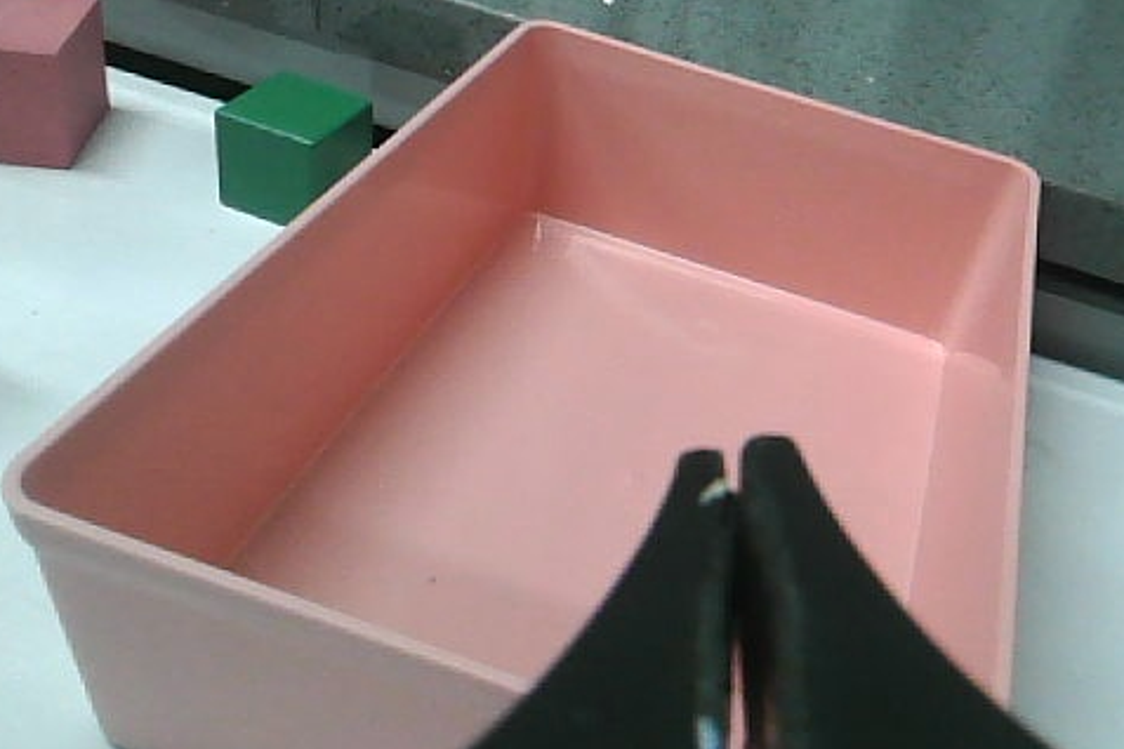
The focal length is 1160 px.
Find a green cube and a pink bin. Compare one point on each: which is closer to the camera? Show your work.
Green cube: at (295, 130), depth ≈ 50.6 cm
Pink bin: at (342, 512), depth ≈ 39.6 cm
Comparison: 39.6 < 50.6
Answer: pink bin
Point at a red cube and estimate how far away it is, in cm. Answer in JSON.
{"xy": [43, 36], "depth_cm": 50.6}
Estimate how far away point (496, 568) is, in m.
0.391
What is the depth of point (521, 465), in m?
0.431
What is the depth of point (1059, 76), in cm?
62.0
